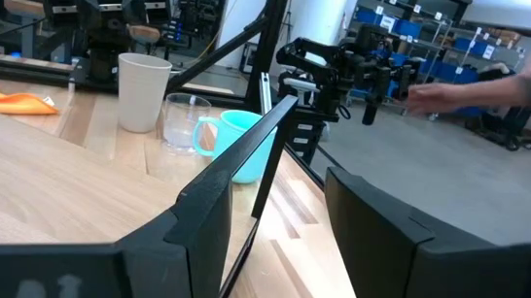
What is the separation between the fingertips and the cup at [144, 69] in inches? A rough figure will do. 17 inches
